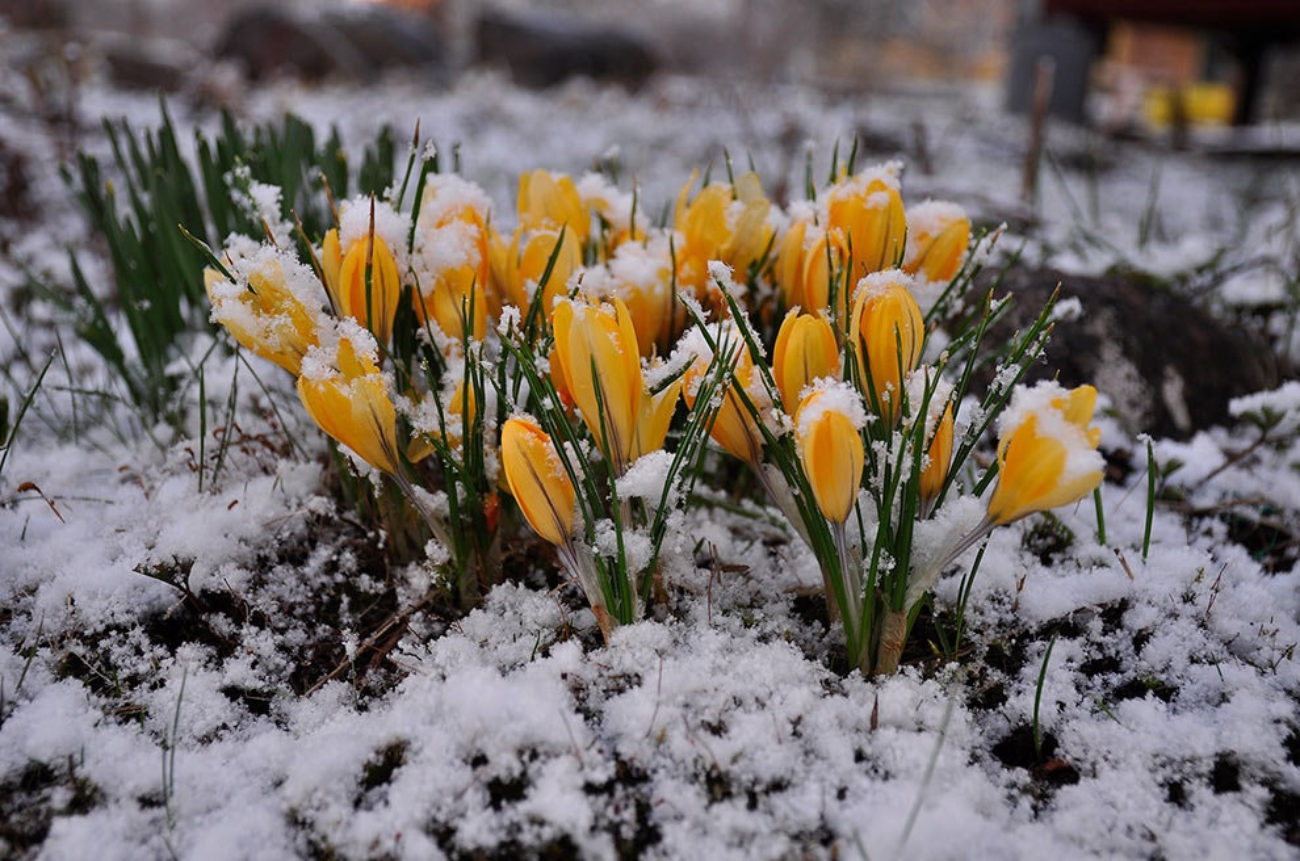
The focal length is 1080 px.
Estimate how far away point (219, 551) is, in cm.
32.8
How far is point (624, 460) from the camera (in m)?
0.285
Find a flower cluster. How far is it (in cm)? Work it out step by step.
Position in the image: (666, 373)
Endpoints: (213, 307), (1093, 439)
Span in the image = √((1093 − 213)² + (439 − 307)²) = 890 px
Real span ≈ 23.8 cm
Depth = focal length × real span / span in the image = 1080 × 23.8 / 890 = 28.9 cm
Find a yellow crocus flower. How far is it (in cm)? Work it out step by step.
Position in the image: (602, 372)
Endpoints: (582, 299), (621, 471)
Span in the image = √((621 − 582)² + (471 − 299)²) = 176 px
Real span ≈ 4.4 cm
Depth = focal length × real span / span in the image = 1080 × 4.4 / 176 = 27.0 cm
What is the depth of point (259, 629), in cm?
31.9
